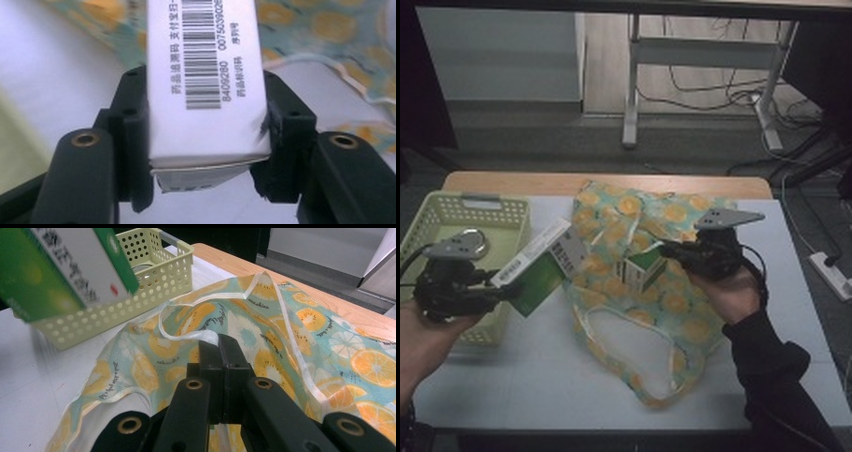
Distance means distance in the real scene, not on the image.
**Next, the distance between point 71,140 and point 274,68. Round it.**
Around 0.29 metres, point to point.

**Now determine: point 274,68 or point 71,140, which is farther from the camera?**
Point 274,68, by depth.

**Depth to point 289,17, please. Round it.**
0.38 metres, roughly.

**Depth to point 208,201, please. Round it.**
Close to 0.25 metres.

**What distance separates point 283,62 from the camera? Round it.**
Around 0.35 metres.

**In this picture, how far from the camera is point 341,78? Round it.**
Point 341,78 sits about 0.35 metres away.

